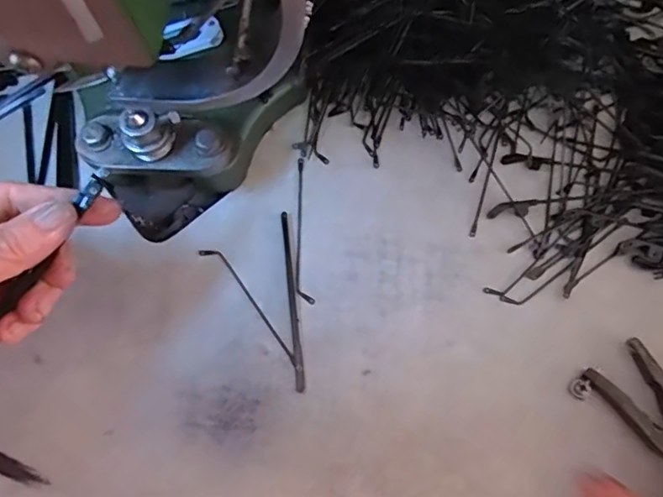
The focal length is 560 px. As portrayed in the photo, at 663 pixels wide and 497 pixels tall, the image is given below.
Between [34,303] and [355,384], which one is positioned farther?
[355,384]

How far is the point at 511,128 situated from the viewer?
1.089ft

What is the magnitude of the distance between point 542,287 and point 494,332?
37 mm

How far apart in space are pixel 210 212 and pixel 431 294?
0.439 feet

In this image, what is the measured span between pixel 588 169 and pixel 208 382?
24.4 cm

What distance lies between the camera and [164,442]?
0.284 metres

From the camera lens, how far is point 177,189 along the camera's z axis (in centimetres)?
32.4

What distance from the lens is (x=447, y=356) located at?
293 mm

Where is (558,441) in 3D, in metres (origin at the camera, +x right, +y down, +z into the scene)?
(0.115, 0.098, 0.282)

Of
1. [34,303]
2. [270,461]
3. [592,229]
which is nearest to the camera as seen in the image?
[34,303]

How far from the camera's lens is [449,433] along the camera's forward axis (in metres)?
0.284

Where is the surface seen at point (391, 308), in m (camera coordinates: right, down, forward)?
(0.032, 0.032, 0.300)

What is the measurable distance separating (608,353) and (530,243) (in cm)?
6.9

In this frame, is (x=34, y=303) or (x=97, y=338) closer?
(x=34, y=303)

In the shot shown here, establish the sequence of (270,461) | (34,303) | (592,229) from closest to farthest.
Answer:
(34,303)
(270,461)
(592,229)

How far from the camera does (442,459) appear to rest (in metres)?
0.280

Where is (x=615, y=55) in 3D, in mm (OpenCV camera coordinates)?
(177, -120, 346)

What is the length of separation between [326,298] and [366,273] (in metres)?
0.026

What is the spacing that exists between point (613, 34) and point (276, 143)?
0.726 ft

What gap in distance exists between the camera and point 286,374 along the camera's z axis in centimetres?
29.2

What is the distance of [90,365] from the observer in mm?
294

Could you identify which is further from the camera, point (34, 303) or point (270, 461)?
point (270, 461)

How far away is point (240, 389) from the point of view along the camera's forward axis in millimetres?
290
